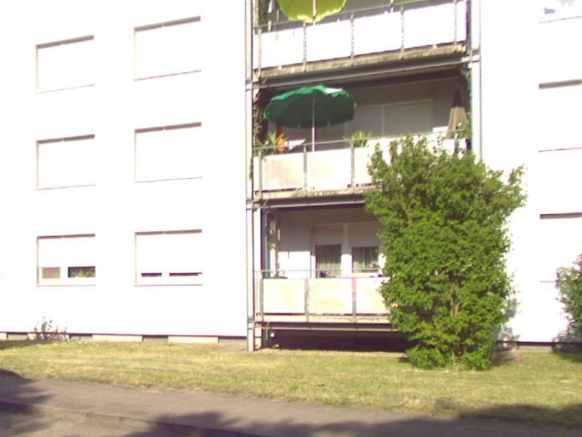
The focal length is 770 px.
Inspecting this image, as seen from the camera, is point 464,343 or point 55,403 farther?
point 464,343

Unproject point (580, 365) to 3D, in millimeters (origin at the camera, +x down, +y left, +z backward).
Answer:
(2621, -5105, -15125)

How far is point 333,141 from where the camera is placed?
2016cm

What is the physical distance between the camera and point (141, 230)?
67.7 ft

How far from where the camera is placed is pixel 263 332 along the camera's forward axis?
1927 cm

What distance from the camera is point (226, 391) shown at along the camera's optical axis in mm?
9920

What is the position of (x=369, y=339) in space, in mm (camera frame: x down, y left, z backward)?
(2894, -1861, -19504)

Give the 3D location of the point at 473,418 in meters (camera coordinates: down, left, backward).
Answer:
(2.00, -1.83, -8.32)

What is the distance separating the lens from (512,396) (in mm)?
9391

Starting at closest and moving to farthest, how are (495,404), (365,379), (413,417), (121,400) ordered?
(413,417) → (495,404) → (121,400) → (365,379)

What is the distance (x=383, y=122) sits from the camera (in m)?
19.8

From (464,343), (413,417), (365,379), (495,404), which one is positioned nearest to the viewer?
(413,417)

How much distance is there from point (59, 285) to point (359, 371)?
11.7 metres

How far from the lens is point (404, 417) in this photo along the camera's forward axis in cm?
829

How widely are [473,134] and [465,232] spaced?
15.1 feet

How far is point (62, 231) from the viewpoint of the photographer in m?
21.3

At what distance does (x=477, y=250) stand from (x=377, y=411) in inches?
207

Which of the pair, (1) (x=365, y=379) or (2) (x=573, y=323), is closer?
(1) (x=365, y=379)

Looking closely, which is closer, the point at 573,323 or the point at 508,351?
the point at 573,323

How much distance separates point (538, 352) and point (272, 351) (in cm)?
575

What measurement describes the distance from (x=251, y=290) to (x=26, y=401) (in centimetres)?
1078

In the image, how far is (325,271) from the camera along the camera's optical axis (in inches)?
690

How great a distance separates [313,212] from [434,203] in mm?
6248
